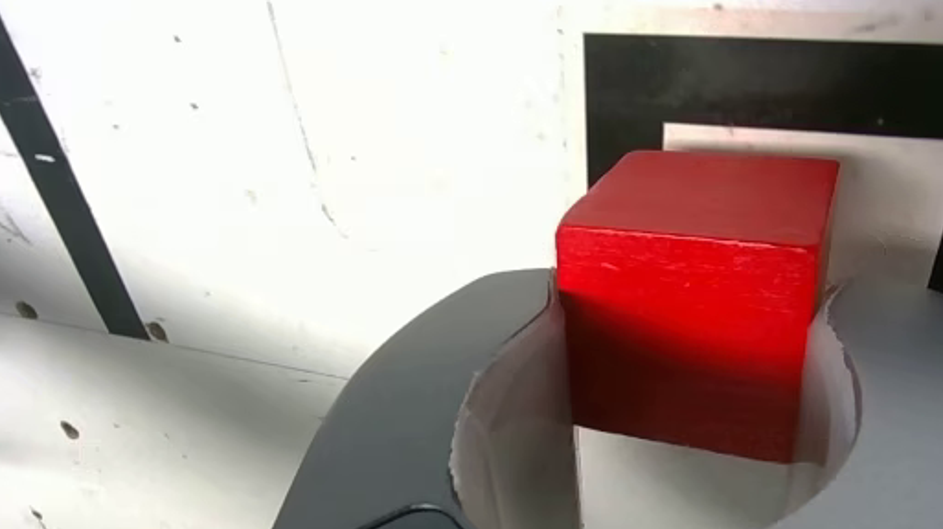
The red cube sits 10.6cm from the camera.
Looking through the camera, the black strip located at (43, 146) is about 22.2cm away.
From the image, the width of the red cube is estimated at 3.9cm.
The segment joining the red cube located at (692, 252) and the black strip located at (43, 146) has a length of 22.2cm.
